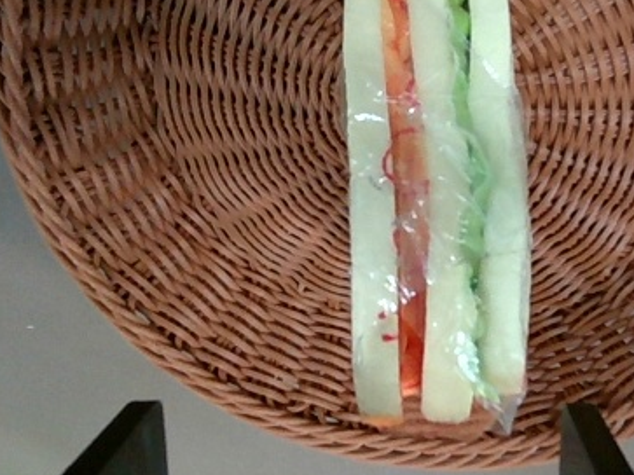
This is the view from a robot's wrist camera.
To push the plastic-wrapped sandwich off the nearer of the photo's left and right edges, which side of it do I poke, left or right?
Left
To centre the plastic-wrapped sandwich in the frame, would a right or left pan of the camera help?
Right
